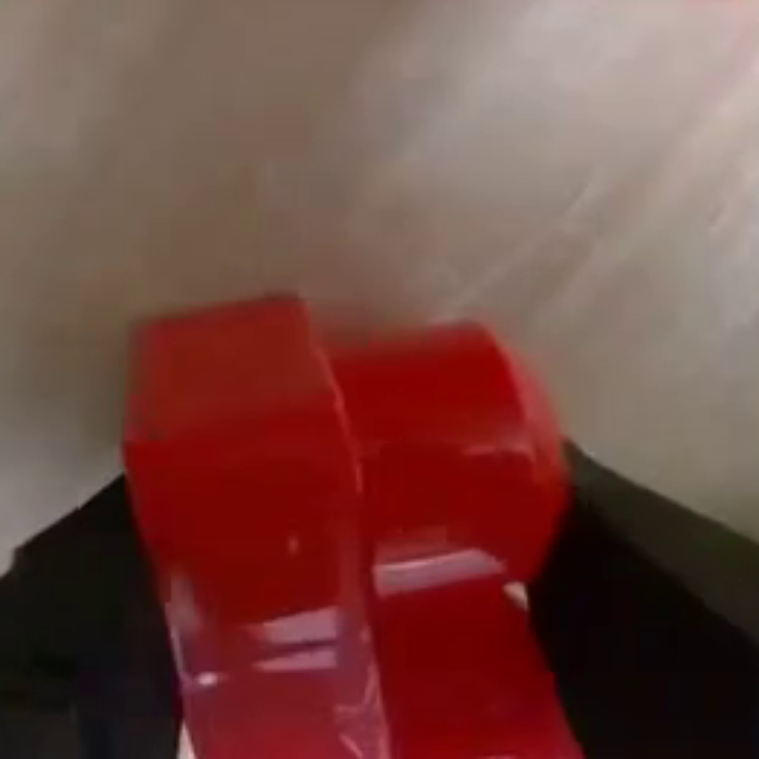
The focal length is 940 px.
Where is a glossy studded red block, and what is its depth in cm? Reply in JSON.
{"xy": [343, 470], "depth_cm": 7.7}
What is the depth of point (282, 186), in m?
0.086
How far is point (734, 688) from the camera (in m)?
0.063
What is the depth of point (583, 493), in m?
0.089
